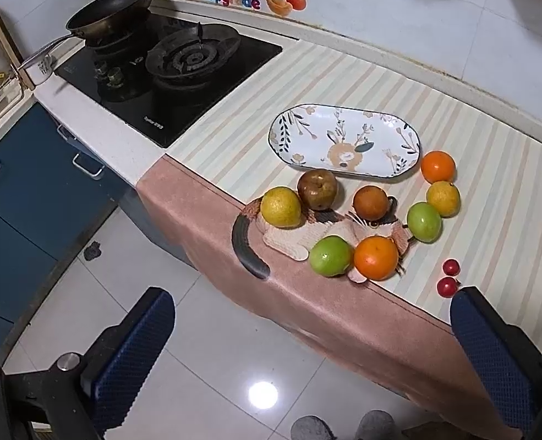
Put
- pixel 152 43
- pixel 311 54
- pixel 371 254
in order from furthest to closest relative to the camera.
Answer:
pixel 152 43
pixel 311 54
pixel 371 254

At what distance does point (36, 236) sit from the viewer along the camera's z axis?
119.7 centimetres

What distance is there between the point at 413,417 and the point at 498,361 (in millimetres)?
1235

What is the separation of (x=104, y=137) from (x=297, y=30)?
0.56m

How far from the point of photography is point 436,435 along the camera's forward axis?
2.598ft

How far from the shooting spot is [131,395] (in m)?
0.09

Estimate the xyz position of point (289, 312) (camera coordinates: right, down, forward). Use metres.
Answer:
(0.028, 0.154, 0.546)

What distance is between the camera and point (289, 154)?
0.60 metres

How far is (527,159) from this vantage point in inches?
21.41

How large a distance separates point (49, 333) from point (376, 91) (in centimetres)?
165.7

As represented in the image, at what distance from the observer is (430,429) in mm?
811

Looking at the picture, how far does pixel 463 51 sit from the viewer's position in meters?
0.55

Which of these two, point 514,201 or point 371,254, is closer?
point 371,254

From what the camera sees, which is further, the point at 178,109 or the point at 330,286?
the point at 178,109

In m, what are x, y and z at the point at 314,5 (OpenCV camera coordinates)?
(0.094, -0.519, 0.699)

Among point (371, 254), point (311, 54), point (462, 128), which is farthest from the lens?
point (311, 54)

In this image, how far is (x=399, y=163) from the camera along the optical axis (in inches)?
22.16

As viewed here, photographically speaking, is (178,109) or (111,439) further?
(111,439)

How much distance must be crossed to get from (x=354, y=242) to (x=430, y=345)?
0.649 feet

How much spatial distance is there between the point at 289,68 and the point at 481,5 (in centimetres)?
46.0

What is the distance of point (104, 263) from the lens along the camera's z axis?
4.720 ft

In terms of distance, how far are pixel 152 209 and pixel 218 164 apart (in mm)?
168

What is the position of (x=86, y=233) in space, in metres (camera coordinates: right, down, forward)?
(-0.895, 0.081, 1.459)
